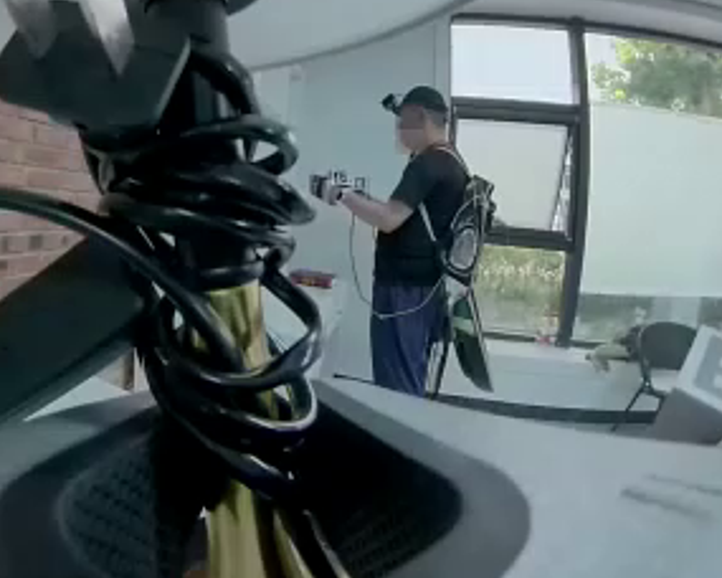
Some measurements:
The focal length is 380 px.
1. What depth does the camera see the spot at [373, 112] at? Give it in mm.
2194 mm.
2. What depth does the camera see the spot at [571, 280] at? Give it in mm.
2545 mm.
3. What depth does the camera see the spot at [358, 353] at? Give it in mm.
2448 mm.
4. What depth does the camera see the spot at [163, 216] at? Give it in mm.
75 mm.
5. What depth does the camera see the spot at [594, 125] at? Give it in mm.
2351 mm.
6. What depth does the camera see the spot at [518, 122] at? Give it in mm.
2382 mm.
